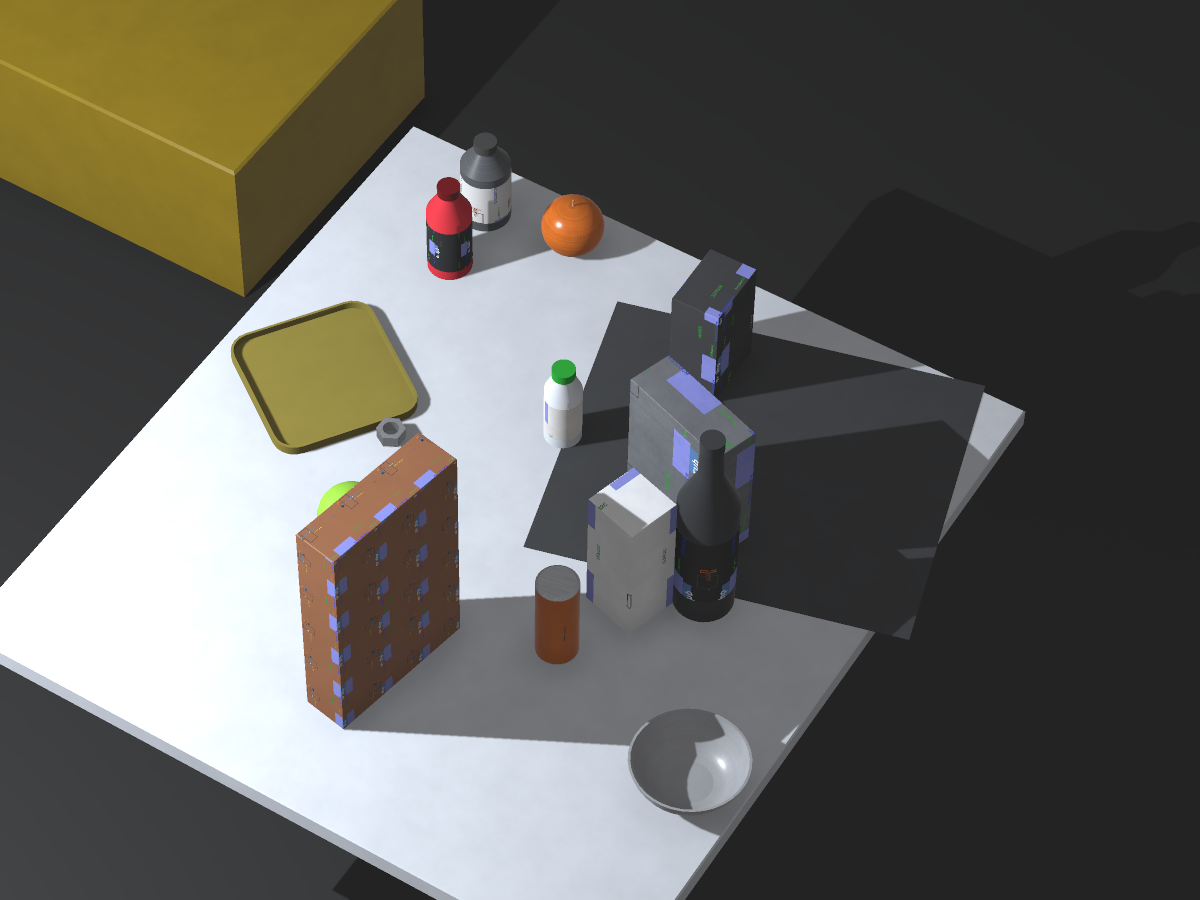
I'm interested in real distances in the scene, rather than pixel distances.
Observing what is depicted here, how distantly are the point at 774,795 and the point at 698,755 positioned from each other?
72.7cm

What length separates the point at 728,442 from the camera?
4654 millimetres

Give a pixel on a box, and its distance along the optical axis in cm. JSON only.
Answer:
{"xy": [714, 320], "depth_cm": 483.5}

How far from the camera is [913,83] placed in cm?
616.3

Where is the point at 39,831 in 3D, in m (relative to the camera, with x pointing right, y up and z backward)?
(-0.747, -0.509, -5.264)

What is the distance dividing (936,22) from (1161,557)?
3.587 ft

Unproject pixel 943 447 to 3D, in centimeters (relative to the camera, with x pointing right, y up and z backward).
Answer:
(42.8, 0.3, -491.4)

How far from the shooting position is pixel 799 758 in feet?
17.58

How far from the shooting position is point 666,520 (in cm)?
461.1

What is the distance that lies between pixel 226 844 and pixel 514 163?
1296 mm

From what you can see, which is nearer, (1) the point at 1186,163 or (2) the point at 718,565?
(2) the point at 718,565

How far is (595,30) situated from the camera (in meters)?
6.22

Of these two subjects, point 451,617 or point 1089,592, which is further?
point 1089,592

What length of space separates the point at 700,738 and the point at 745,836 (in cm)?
69.6

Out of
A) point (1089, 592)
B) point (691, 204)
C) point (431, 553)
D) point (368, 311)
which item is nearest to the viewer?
point (431, 553)

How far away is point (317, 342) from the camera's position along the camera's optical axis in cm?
500.2

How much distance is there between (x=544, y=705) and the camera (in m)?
4.66

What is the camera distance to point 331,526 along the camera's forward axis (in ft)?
14.48

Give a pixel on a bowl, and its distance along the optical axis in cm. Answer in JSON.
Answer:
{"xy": [689, 761], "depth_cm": 460.7}
